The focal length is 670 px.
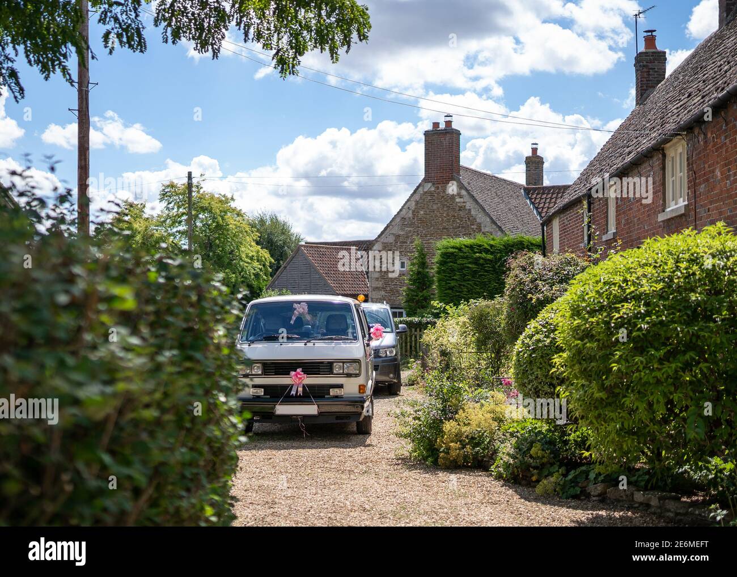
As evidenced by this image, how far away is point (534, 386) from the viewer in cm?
741

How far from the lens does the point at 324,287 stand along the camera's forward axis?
43.8 meters

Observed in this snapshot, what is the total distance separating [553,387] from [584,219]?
39.5 ft

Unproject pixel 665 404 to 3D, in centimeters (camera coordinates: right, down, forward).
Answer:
(244, 96, 553)

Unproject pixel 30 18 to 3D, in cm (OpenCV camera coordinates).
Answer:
(-307, -245, 610)

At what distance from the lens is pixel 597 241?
17.3 m

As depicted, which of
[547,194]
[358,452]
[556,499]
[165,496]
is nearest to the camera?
[165,496]

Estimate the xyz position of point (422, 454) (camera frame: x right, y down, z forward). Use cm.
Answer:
(67, 205, 832)

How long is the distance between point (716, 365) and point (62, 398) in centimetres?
507

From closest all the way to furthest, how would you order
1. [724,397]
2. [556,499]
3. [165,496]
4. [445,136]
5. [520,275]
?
[165,496]
[724,397]
[556,499]
[520,275]
[445,136]

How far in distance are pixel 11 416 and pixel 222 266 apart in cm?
4447

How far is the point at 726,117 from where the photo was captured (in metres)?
9.93

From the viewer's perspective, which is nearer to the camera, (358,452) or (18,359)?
(18,359)

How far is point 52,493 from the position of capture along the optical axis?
1768mm

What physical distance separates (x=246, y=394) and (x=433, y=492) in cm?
384

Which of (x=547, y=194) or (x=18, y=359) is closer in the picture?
(x=18, y=359)

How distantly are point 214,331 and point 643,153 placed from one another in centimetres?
1196

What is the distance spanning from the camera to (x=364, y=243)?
53250 mm

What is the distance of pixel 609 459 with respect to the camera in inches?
232

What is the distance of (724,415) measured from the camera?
17.3ft

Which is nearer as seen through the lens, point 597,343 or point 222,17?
point 597,343

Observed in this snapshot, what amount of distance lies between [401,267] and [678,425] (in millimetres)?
28782

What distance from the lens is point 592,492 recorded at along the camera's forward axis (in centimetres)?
656
